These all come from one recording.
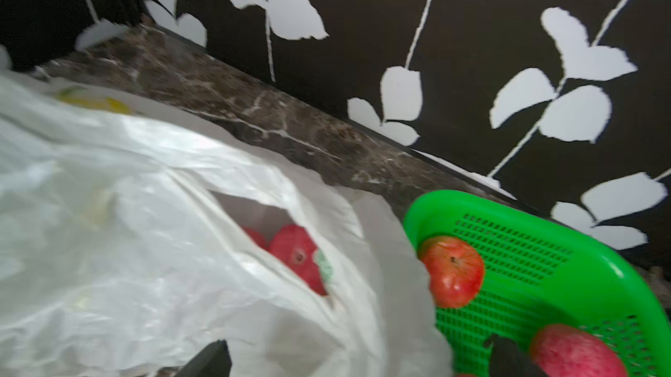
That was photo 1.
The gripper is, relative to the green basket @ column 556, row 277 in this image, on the left.
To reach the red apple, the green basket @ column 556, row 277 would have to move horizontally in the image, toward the left.
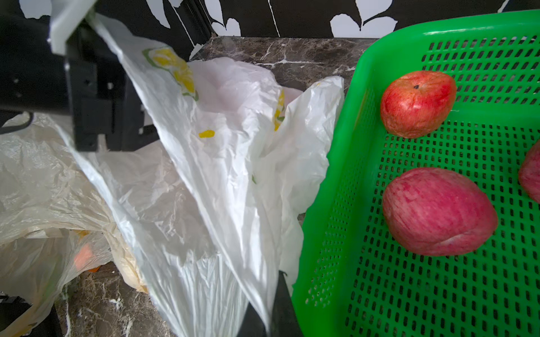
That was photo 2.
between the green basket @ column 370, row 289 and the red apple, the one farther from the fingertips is the red apple.
